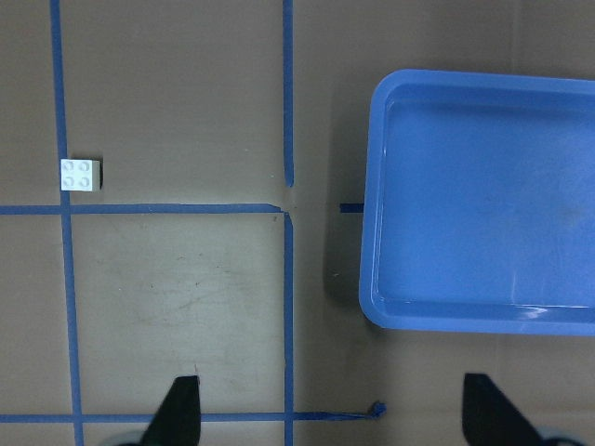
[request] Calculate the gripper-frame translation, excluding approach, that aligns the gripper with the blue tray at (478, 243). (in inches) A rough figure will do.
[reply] Right 7in, up 0in
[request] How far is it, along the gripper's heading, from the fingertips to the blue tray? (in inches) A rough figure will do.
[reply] 13in
